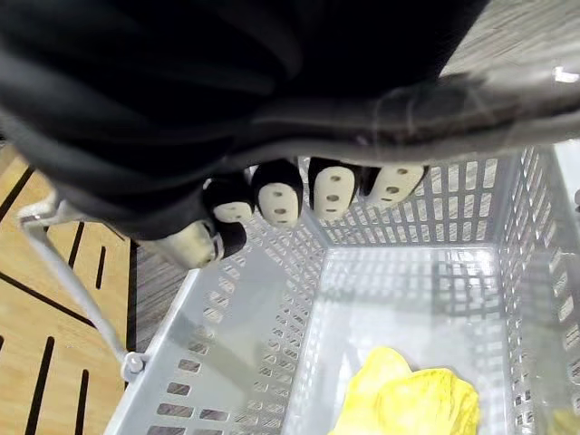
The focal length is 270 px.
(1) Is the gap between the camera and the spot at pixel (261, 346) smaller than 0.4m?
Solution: Yes.
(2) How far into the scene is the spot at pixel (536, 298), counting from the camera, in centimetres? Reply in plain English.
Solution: In this image, the depth of the spot at pixel (536, 298) is roughly 16.8cm.
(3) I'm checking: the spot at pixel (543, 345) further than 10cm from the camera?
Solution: Yes.
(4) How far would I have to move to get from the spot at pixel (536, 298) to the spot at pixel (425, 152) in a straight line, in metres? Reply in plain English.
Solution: The distance of the spot at pixel (536, 298) from the spot at pixel (425, 152) is about 0.180m.
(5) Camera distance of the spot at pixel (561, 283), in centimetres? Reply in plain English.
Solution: The estimated depth of the spot at pixel (561, 283) from the camera is 13.5cm.
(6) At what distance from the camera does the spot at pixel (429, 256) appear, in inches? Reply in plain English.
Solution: Relative to the camera, the spot at pixel (429, 256) sits at a depth of 13.3in.
